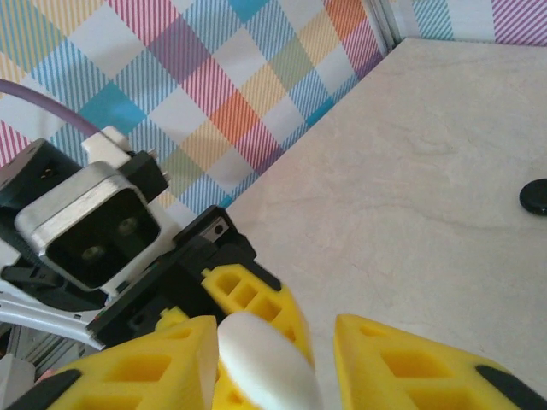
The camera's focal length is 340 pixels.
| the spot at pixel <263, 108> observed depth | 761 millimeters |
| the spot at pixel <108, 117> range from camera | 625 millimeters |
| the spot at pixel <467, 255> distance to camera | 417 millimeters |
